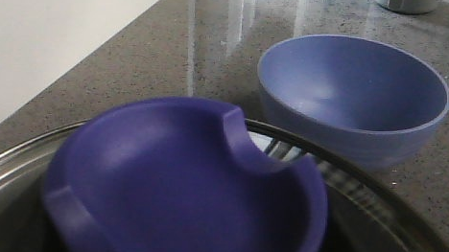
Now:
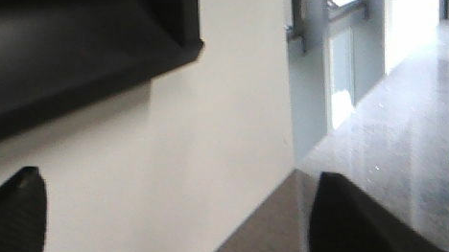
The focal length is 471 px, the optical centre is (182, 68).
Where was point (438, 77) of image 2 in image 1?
out of view
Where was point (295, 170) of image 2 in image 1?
out of view
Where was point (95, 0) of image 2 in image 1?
out of view
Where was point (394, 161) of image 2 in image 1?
out of view
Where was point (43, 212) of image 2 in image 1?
on the gripper
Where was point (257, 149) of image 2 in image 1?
out of view
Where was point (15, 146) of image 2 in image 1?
out of view
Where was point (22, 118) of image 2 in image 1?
out of view
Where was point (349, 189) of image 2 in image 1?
on the gripper
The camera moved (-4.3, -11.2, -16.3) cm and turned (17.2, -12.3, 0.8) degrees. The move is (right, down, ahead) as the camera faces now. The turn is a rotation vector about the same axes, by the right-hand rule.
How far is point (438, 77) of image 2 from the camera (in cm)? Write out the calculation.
Same point in image 1: out of view, so can't triangulate
Estimated depth ≈ 139.1 cm
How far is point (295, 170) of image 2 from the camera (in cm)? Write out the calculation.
Same point in image 1: out of view, so can't triangulate
Estimated depth ≈ 90.5 cm
